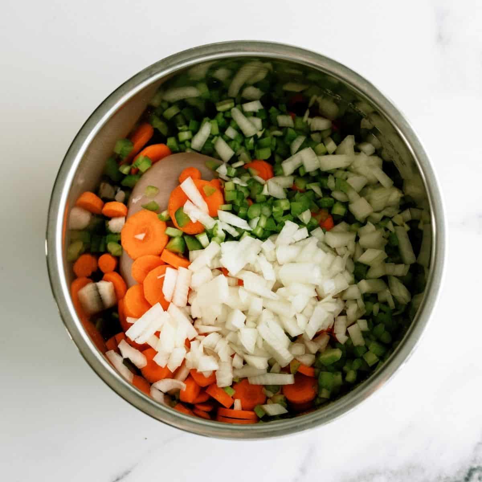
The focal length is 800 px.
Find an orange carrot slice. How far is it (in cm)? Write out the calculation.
Pixel: (143, 234)
Edges: (127, 252), (158, 218)
Size in pixels = √((158 - 127)² + (252 - 218)²) = 46 px
Real size ≈ 3.1 cm
Distance from the camera = focal length × real size / size in pixels = 800 × 3.1 / 46 = 53.9 cm
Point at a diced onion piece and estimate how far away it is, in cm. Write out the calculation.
Pixel: (272, 379)
Edges: (248, 380), (294, 378)
Size in pixels = √((294 - 248)² + (380 - 378)²) = 46 px
Real size ≈ 3.0 cm
Distance from the camera = focal length × real size / size in pixels = 800 × 3.0 / 46 = 52.2 cm
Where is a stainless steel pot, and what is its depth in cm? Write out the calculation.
Pixel: (124, 119)
Edges: (46, 243), (434, 174)
Size in pixels = √((434 - 46)² + (243 - 174)²) = 394 px
Real size ≈ 23.4 cm
Distance from the camera = focal length × real size / size in pixels = 800 × 23.4 / 394 = 47.5 cm
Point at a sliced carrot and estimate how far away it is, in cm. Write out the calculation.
Pixel: (182, 198)
Edges: (170, 217), (221, 191)
Size in pixels = √((221 - 170)² + (217 - 191)²) = 57 px
Real size ≈ 3.8 cm
Distance from the camera = focal length × real size / size in pixels = 800 × 3.8 / 57 = 53.3 cm
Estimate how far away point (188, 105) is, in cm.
54.1
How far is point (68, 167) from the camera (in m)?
0.47
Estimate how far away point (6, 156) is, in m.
0.56
